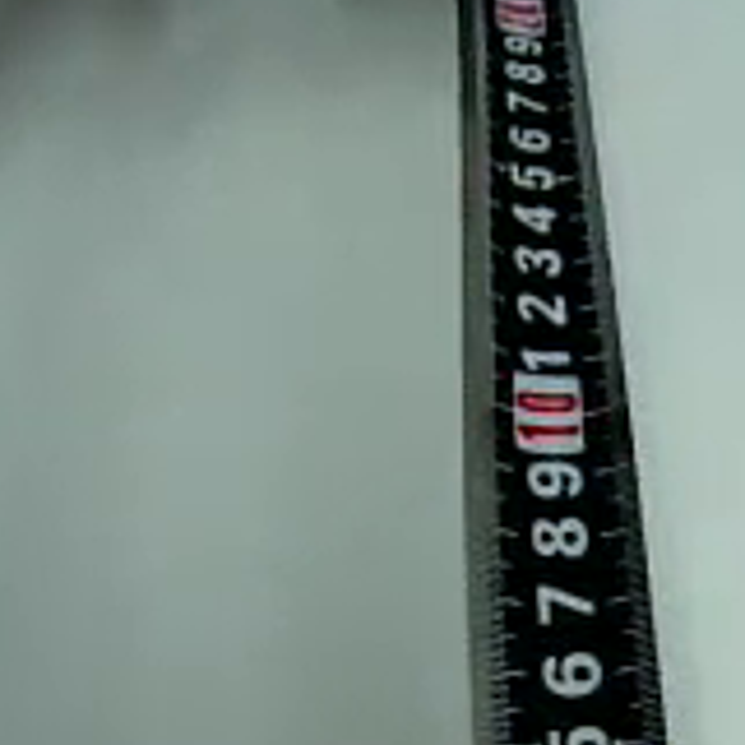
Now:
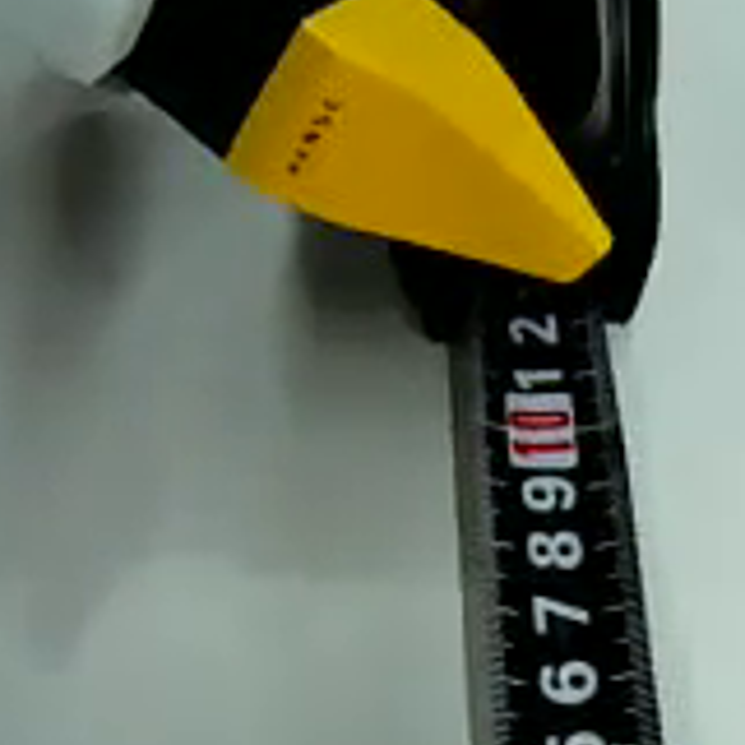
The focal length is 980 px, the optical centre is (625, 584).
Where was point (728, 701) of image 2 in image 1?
[678, 155]
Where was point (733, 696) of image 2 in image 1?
[682, 152]
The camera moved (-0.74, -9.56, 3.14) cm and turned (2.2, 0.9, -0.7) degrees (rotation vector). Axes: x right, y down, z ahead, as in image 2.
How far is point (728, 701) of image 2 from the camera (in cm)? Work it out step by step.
Same point in image 1: (678, 155)
Lens distortion: too large to triangulate
Estimated depth ~ 15.2 cm
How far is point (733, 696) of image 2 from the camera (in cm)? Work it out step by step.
Same point in image 1: (682, 152)
Lens distortion: too large to triangulate
Estimated depth ~ 15.2 cm
